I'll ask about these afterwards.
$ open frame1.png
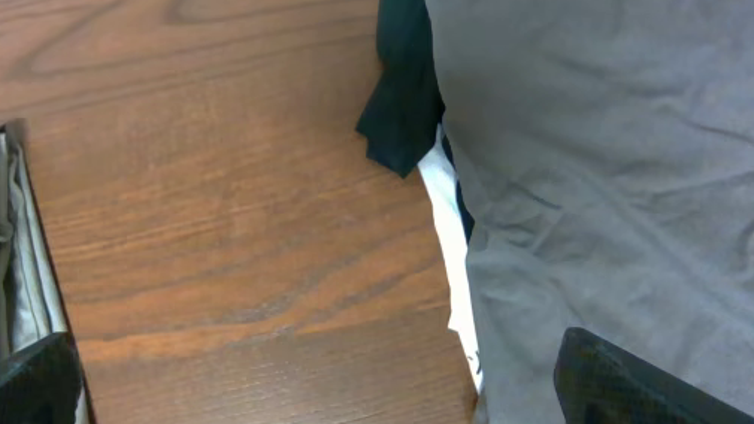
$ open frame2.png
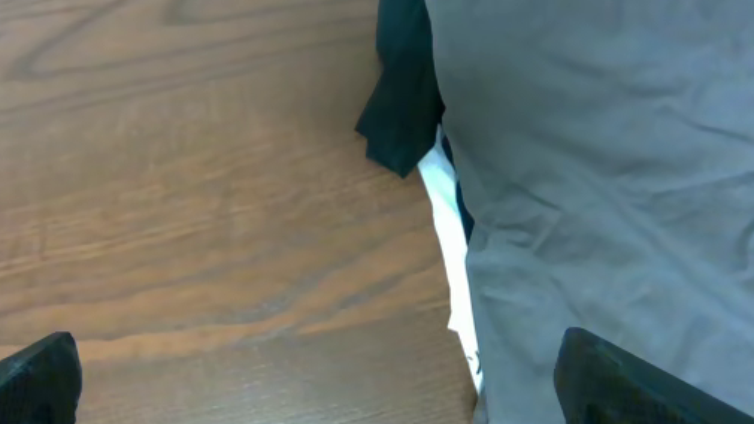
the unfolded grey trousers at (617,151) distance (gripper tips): 24 centimeters
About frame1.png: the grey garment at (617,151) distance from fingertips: 24 centimeters
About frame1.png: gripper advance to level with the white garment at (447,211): 19 centimeters
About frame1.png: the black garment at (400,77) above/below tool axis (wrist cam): 1 centimeter up
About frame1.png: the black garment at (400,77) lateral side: right
